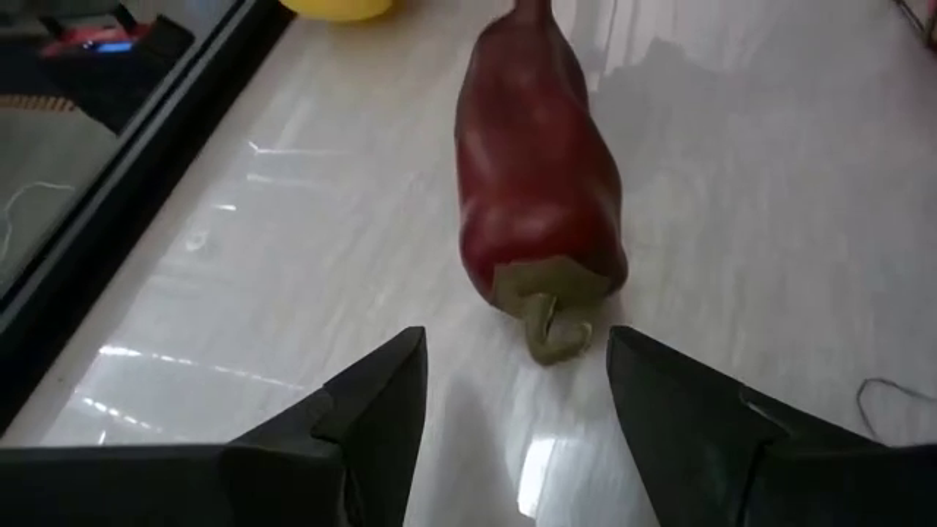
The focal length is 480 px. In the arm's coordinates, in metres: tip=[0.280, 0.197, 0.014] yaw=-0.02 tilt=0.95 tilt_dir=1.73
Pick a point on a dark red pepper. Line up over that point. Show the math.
Dark red pepper: pixel (535, 191)
Spot straight below the gripper: (529, 376)
Offset right in the picture ≈ 0.009 m
Offset up in the picture ≈ 0.027 m
Picture right, in the arm's axes = (cos(yaw), sin(yaw)) = (cos(-0.02), sin(-0.02)) = (1.000, -0.020)
Picture up, in the arm's axes = (-sin(yaw), cos(yaw)) = (0.020, 1.000)
Move = offset right × picture right + offset up × picture up = 0.009 × (1.000, -0.020) + 0.027 × (0.020, 1.000) = (0.010, 0.027) m
Target = tip + move = (0.280, 0.197) + (0.010, 0.027) = (0.290, 0.224) m
Distance to move = √(0.010² + 0.027²) = 0.029 m
Already lined up (within 0.02 m)? 0.029 ≥ 0.02, so no
